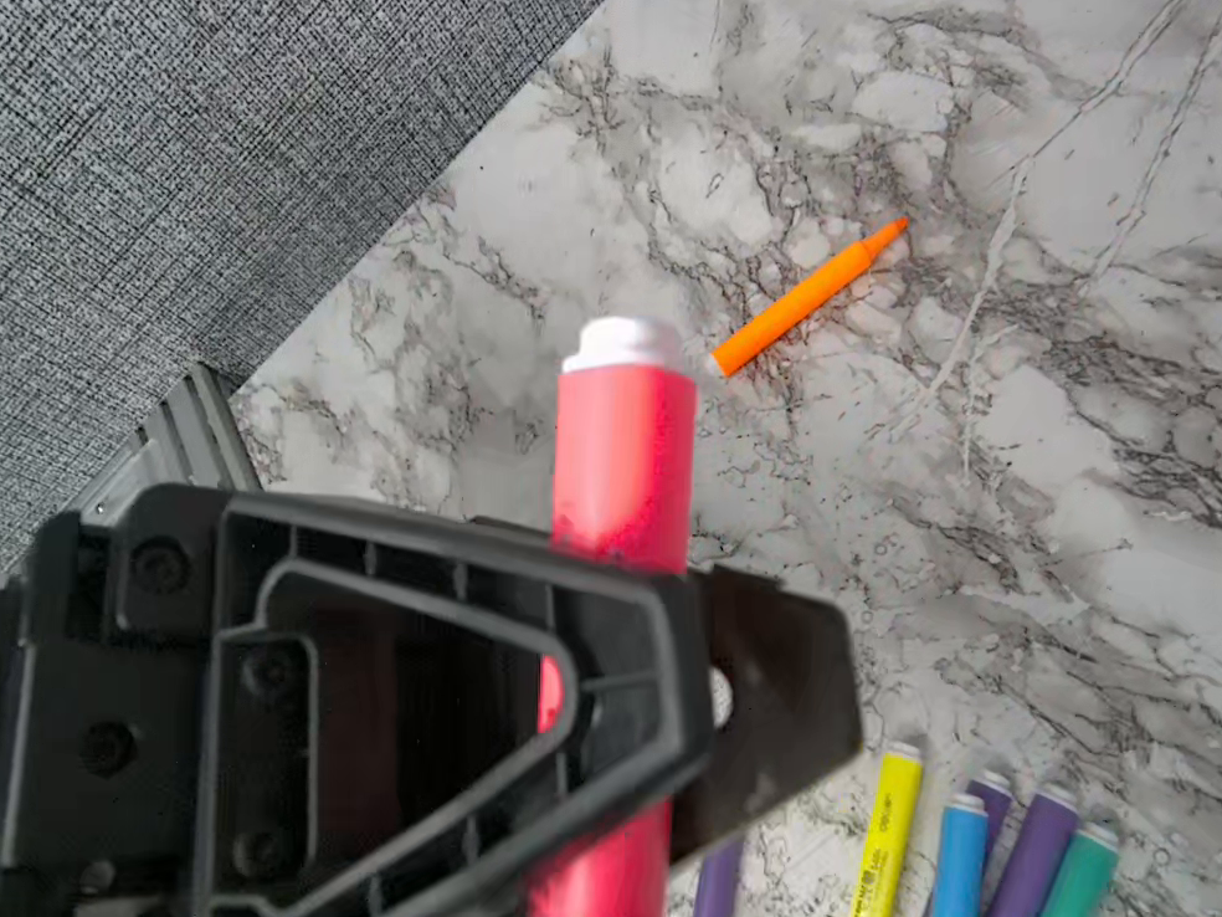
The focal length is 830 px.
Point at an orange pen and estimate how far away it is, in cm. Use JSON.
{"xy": [846, 267], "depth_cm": 43.4}
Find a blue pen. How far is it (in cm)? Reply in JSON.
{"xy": [961, 820], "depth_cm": 31.2}
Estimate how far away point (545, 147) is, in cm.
59.5
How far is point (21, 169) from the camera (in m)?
0.562
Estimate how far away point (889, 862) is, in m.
0.332
